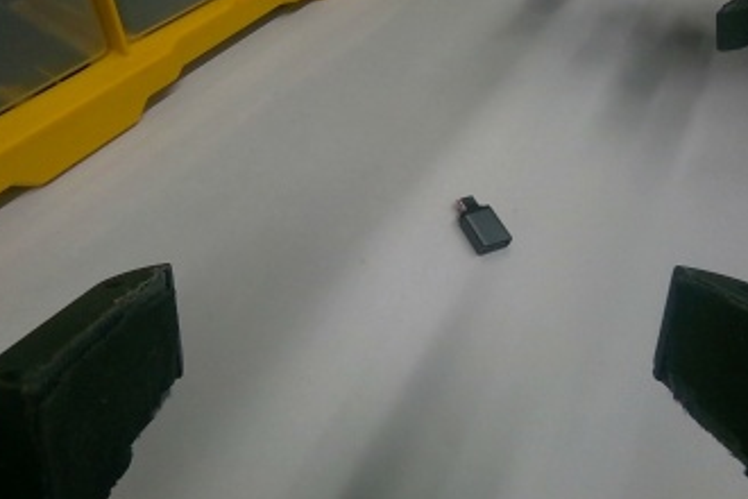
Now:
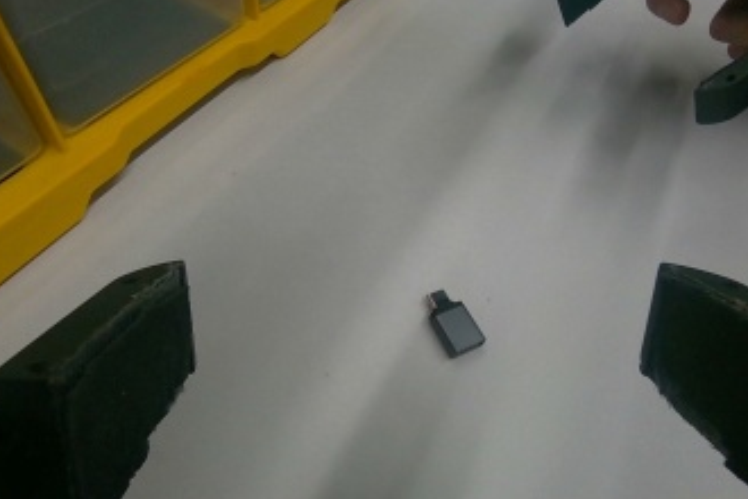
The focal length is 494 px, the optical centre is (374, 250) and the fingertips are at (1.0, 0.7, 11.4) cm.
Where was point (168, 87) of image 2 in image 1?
[220, 7]
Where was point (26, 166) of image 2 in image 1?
[90, 65]
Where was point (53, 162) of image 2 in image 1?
[115, 63]
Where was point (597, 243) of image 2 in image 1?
[618, 171]
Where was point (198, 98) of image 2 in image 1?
[245, 25]
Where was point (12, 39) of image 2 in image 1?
out of view
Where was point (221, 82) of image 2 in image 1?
[265, 13]
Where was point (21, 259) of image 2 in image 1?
[82, 152]
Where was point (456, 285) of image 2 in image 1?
[485, 193]
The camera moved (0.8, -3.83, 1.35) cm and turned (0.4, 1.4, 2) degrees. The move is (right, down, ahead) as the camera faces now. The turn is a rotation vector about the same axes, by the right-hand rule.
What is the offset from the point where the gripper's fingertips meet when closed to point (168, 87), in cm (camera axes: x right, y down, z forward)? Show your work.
In image 1: (220, 7)
Lens distortion: small
Without the rotation = (220, 7) rotated by (-0.4, -1.4, -2) degrees = (199, 15)
Parallax in y = 15 - 87 = -72 px
Pixels from centre = 15 - 250 = -235 px
Depth = (focal length * move down - pixels from centre * move ahead) / parallax = (494 * (-3.83) - (-235) * 1.35) / (-72) = (-1892.02 - (-317.25)) / (-72) = -1574.77 / (-72) = 21.9 cm
Right of the camera = (x - centre x) * depth / focal length = (168 - 374) * 21.9 / 494 = -9.1 cm
Down from the camera = (y - centre y) * depth / focal length = (87 - 250) * 21.9 / 494 = -7.2 cm
Offset = (right, down, depth) - fingertips = (-9.1, -7.2, 21.9) - (1.0, 0.7, 11.4) = (-10.1, -7.9, 10.5) cm
If I closed now, would that point be between the fingertips? no
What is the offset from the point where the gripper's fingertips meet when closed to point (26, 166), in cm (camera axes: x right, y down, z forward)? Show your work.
In image 1: (90, 65)
Lens distortion: small
Without the rotation = (90, 65) rotated by (-0.4, -1.4, -2) degrees = (68, 77)
Parallax in y = 77 - 166 = -89 px
Pixels from centre = 77 - 250 = -173 px
Depth = (focal length * move down - pixels from centre * move ahead) / parallax = (494 * (-3.83) - (-173) * 1.35) / (-89) = (-1892.02 - (-233.55)) / (-89) = -1658.47 / (-89) = 18.6 cm
Right of the camera = (x - centre x) * depth / focal length = (26 - 374) * 18.6 / 494 = -13.1 cm
Down from the camera = (y - centre y) * depth / focal length = (166 - 250) * 18.6 / 494 = -3.2 cm
Offset = (right, down, depth) - fingertips = (-13.1, -3.2, 18.6) - (1.0, 0.7, 11.4) = (-14.1, -3.9, 7.2) cm
If I closed now, would that point be between the fingertips? no
